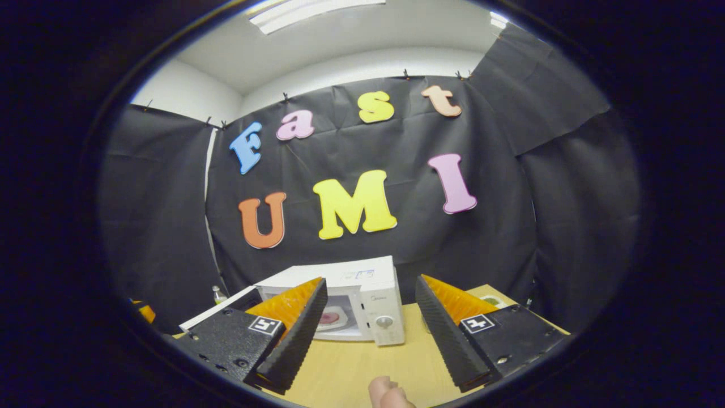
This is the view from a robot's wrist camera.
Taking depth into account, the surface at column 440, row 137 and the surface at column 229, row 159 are 1230 mm apart.
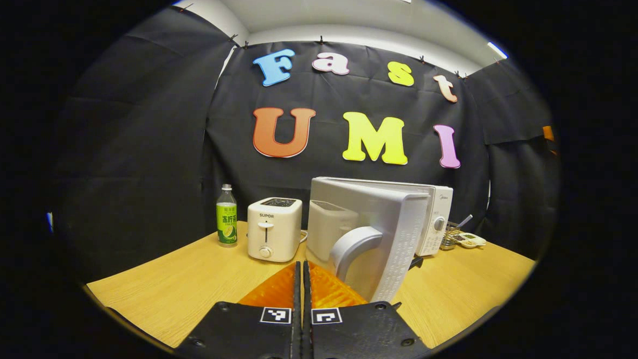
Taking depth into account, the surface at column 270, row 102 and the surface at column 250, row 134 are 227 mm apart.
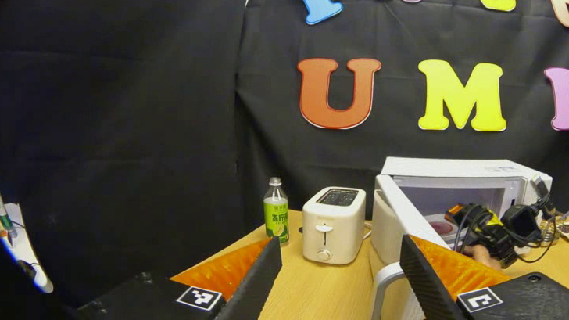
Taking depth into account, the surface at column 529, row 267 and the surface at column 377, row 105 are 770 mm apart.
